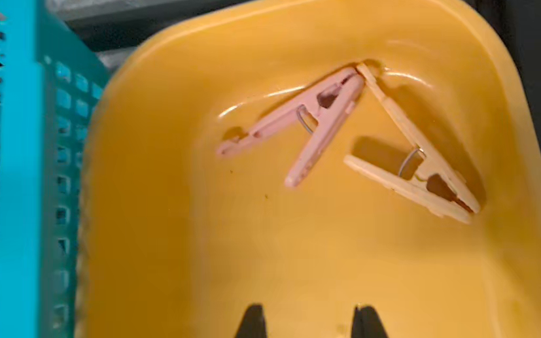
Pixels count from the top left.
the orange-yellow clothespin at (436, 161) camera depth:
192 mm
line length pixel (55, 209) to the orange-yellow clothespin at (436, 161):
148 mm
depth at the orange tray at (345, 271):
212 mm
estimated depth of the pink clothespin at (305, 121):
220 mm
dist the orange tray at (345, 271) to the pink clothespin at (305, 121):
68 mm
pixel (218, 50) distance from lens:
198 mm
